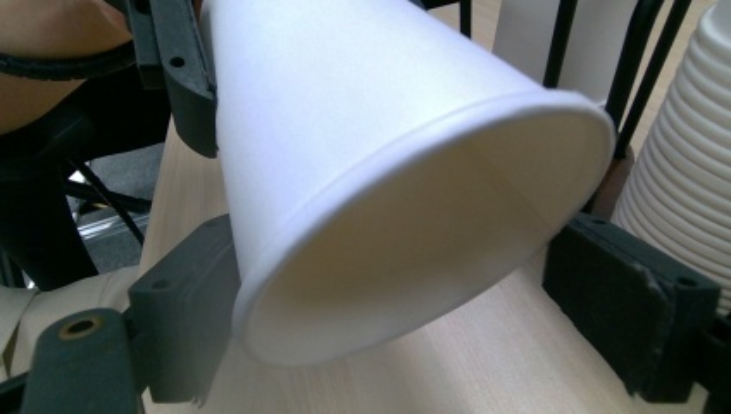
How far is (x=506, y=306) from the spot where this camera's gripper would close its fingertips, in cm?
9.5

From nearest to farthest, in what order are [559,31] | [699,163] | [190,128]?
[190,128] < [699,163] < [559,31]

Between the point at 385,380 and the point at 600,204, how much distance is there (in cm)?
14.6

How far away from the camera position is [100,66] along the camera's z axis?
0.200 metres

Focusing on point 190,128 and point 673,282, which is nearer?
point 673,282

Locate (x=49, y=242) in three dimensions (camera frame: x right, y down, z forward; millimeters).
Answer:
(-306, 35, 360)

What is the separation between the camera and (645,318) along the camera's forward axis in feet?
0.199

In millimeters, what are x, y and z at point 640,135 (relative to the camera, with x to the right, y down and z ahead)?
(188, -49, 254)

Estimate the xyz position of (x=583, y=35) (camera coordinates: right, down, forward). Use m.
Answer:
(0.099, -0.078, 0.168)

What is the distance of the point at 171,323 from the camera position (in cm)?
5.8

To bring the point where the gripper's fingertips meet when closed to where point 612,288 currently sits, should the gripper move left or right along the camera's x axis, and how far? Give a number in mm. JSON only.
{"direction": "right", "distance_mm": 36}

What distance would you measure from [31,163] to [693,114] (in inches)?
15.71

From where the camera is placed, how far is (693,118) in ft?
0.385

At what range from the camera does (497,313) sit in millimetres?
174

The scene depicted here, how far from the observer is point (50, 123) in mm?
311

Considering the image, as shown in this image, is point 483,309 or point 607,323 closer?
point 607,323

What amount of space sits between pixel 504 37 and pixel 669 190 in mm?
110

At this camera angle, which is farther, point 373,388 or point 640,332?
point 373,388

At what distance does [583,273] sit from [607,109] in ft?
0.311

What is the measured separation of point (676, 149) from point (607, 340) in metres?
0.093

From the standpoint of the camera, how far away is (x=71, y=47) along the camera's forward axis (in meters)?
0.193

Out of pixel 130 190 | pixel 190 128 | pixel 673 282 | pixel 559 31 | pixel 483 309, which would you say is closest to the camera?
pixel 673 282

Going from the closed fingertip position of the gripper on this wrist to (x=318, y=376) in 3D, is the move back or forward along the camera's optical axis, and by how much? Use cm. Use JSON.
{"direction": "forward", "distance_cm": 5.3}

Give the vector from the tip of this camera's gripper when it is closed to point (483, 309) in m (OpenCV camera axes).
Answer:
(0.047, 0.042, 0.064)

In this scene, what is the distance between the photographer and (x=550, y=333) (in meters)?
0.163

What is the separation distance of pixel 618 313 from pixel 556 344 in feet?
0.355

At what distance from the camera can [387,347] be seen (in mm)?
170
